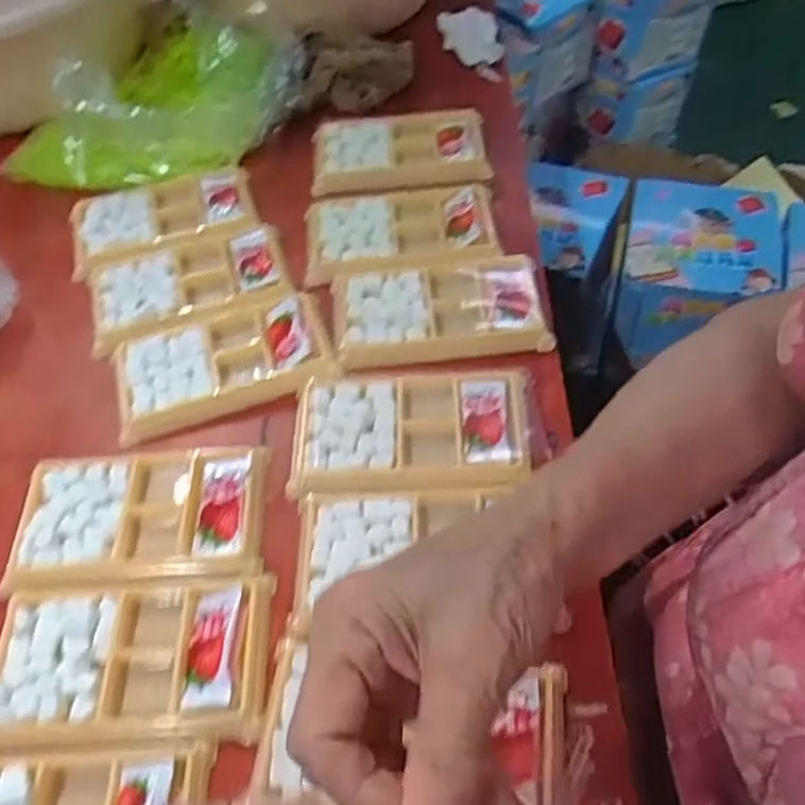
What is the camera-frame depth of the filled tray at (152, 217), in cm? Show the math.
Edges: (73, 242), (248, 183)
Physical size parallel to the image plane ≈ 13.9 cm
Apparent size = √((248 - 73)² + (242 - 183)²) = 185 px
Focal length ≈ 760 px
Depth = focal length · physical size / apparent size = 760 · 13.9 / 185 = 57.1 cm
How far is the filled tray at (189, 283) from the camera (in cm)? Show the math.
Edges: (93, 315), (278, 243)
Physical size parallel to the image plane ≈ 13.8 cm
Apparent size = √((278 - 93)² + (315 - 243)²) = 199 px
Depth = focal length · physical size / apparent size = 760 · 13.8 / 199 = 52.7 cm
